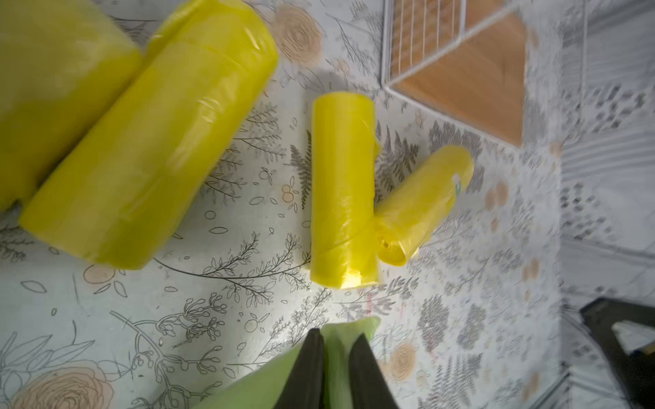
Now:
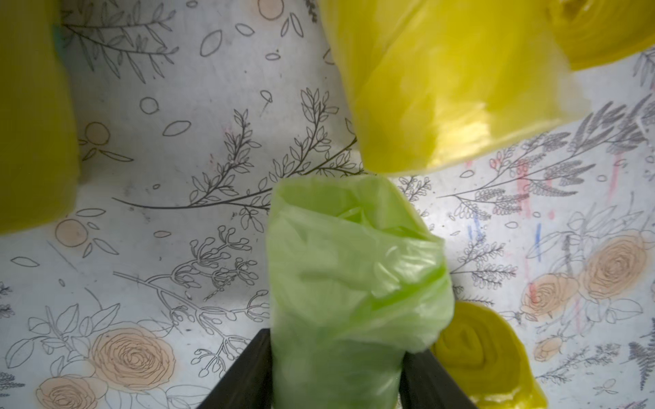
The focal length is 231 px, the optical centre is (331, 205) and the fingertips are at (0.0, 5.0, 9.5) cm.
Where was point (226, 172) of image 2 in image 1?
[233, 261]
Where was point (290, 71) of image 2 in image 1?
[286, 224]
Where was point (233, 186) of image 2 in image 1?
[233, 270]
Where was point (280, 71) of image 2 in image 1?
[282, 222]
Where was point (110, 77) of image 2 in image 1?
[198, 195]
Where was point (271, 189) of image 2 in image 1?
[253, 277]
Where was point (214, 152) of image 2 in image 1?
[232, 248]
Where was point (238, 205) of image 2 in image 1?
[231, 282]
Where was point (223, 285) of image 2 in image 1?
[192, 337]
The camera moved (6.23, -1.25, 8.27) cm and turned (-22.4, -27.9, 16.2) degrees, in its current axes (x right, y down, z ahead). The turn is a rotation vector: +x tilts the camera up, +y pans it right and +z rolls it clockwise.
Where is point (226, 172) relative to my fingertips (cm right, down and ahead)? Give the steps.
In image 1: (233, 261)
Lens distortion: small
Without the rotation = (233, 261) rotated by (22.4, 27.9, -16.2) degrees = (357, 176)
Shift in x = 357 - 226 = 131 px
Pixels from centre = 357 - 331 = 26 px
Depth = (focal length · move right - pixels from centre · move ahead) / shift = (231 · 6.23 - 26 · 8.27) / 131 = (1439.13 - 215.02) / 131 = 1224.11 / 131 = 9.3 cm
Right of the camera = (x - centre x) · depth / focal length = (226 - 331) · 9.3 / 231 = -4.2 cm
Down from the camera = (y - centre y) · depth / focal length = (172 - 205) · 9.3 / 231 = -1.3 cm
Offset = (right, down, depth) - fingertips = (-4.2, -1.3, 9.3) - (0.0, 5.0, 9.5) = (-4.2, -6.3, -0.2) cm
Would closing now pinch that exact spot? no
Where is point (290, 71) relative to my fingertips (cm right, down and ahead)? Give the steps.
In image 1: (286, 224)
Lens distortion: small
Without the rotation = (286, 224) rotated by (22.4, 27.9, -16.2) degrees = (395, 126)
Shift in x = 395 - 290 = 105 px
Pixels from centre = 395 - 331 = 64 px
Depth = (focal length · move right - pixels from centre · move ahead) / shift = (231 · 6.23 - 64 · 8.27) / 105 = (1439.13 - 529.28) / 105 = 909.85 / 105 = 8.7 cm
Right of the camera ≈ -1.6 cm
Down from the camera ≈ -4.7 cm
Offset = (right, down, depth) - fingertips = (-1.6, -4.7, 8.7) - (0.0, 5.0, 9.5) = (-1.6, -9.7, -0.8) cm
Would closing now pinch that exact spot? no
